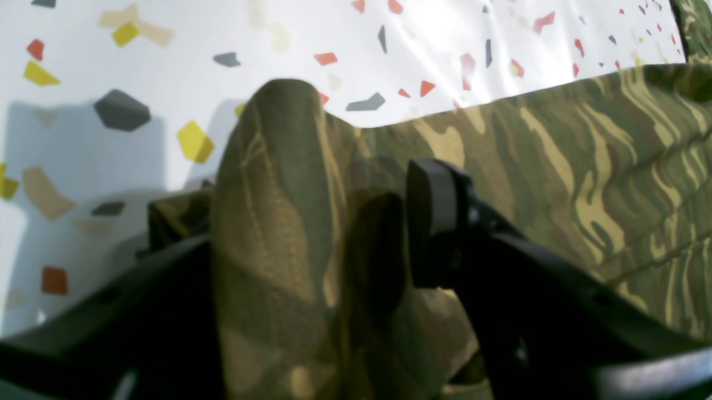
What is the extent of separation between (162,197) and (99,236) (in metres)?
0.021

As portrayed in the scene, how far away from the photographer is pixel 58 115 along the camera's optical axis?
0.091 meters

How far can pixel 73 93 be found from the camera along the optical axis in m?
0.093

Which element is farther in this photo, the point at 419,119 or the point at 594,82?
the point at 594,82

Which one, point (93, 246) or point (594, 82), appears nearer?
point (93, 246)

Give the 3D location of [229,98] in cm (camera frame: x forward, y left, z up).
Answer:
(10.9, 4.8, 3.8)

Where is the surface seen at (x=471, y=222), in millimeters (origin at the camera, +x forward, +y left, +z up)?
(81, -29, -5)

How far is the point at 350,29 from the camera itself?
13.0cm

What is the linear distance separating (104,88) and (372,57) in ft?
0.325

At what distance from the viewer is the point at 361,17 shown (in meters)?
0.132

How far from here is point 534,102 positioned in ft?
0.555

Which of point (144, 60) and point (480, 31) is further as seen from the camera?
point (480, 31)

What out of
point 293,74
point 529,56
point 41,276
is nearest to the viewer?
point 41,276

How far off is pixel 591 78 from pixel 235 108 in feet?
0.699

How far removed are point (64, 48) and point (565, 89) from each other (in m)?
0.234

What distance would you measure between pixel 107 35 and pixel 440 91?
0.429 feet

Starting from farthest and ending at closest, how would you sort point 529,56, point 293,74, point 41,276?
1. point 529,56
2. point 293,74
3. point 41,276

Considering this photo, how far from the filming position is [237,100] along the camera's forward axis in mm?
111

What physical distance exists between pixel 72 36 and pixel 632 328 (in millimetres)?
163

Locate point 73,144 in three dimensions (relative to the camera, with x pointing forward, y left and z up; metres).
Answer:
(0.092, 0.089, 0.018)

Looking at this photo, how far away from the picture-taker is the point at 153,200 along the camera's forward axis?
0.321 feet

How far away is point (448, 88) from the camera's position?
0.148 meters

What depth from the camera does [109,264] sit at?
9.2 centimetres
